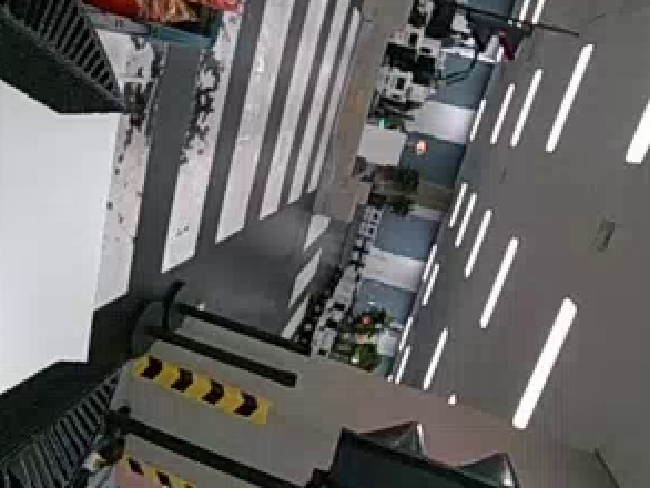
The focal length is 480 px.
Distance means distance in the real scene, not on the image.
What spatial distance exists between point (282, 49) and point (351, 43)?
2.69 meters

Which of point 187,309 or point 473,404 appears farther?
point 473,404

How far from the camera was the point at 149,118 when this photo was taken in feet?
6.68

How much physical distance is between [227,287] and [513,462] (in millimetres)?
2354

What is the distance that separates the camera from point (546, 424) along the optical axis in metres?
3.75

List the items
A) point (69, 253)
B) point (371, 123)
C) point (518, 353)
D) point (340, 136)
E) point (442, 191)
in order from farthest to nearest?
point (442, 191) → point (371, 123) → point (340, 136) → point (518, 353) → point (69, 253)

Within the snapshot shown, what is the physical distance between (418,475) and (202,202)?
6.305 feet

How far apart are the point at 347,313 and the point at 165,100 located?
9681 mm

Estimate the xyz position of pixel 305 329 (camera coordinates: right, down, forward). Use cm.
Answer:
(-41.4, 169.6, 959.4)

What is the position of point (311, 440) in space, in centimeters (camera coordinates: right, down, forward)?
(-7.2, 100.8, 247.7)

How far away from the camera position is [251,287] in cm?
475.0

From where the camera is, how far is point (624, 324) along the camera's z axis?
3144 millimetres

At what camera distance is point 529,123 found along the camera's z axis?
24.928 ft

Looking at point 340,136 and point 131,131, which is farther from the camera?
point 340,136

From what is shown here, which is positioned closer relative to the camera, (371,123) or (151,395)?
(151,395)

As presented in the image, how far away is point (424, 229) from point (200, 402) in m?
13.49

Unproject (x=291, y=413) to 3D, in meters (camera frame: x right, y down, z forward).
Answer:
(-0.184, 0.918, 2.604)

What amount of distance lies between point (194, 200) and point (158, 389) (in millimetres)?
1076

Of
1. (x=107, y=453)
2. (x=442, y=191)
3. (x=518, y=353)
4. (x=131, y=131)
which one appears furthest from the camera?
(x=442, y=191)

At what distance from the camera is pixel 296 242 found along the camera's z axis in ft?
20.80

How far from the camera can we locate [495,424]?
3.02 m

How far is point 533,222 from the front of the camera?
5.79 meters

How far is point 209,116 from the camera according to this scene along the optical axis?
2619 mm
